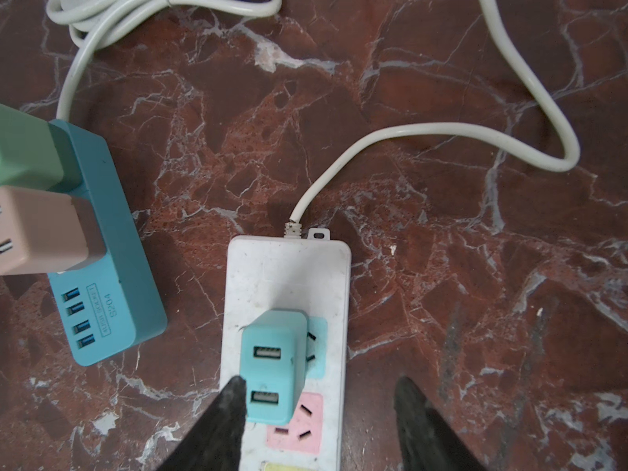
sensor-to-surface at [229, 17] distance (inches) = 8
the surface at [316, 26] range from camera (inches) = 8
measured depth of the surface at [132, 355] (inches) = 8
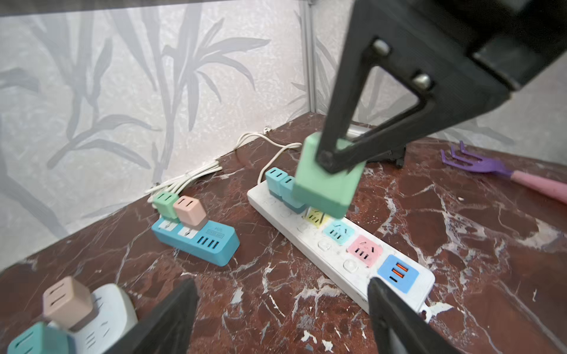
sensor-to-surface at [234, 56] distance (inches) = 23
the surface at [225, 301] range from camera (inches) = 11
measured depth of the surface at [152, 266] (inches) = 13
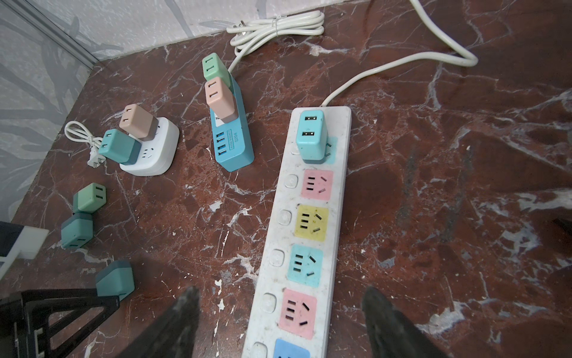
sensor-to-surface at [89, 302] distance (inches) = 9
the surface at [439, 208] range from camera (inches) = 9
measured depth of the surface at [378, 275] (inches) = 8
